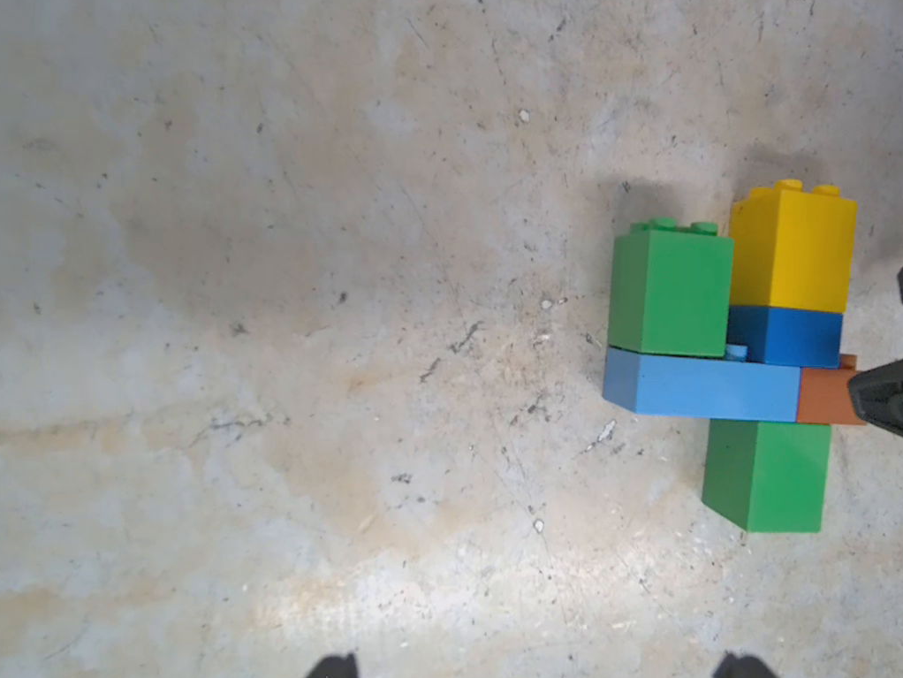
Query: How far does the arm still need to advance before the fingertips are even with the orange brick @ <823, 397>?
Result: 4.3 inches.
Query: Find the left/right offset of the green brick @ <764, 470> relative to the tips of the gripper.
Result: Right: 3.3 inches.
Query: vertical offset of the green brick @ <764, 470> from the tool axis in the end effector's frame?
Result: Down: 1.7 inches.
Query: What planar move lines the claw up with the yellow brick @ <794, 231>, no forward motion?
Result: Right: 3.6 inches / up: 1.1 inches.
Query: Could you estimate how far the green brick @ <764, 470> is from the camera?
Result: 8.1 inches.
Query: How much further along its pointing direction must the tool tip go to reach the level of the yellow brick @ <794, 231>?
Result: 5.1 inches.
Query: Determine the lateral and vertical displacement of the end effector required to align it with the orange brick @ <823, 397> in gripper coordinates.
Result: Right: 4.1 inches / down: 0.9 inches.
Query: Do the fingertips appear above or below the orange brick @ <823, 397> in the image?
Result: Below.
